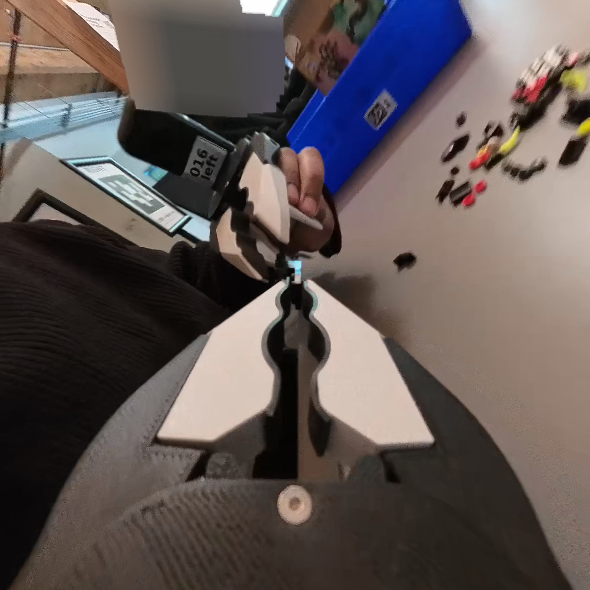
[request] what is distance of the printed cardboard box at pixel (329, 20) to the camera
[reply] It's about 18.1 in away.
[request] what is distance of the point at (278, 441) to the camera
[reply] It's about 9.5 in away.
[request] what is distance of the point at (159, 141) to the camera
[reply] It's about 9.1 in away.
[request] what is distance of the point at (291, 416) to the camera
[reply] It's about 10.4 in away.
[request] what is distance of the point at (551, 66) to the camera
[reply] It's about 8.8 in away.
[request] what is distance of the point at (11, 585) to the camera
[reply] It's about 5.8 in away.
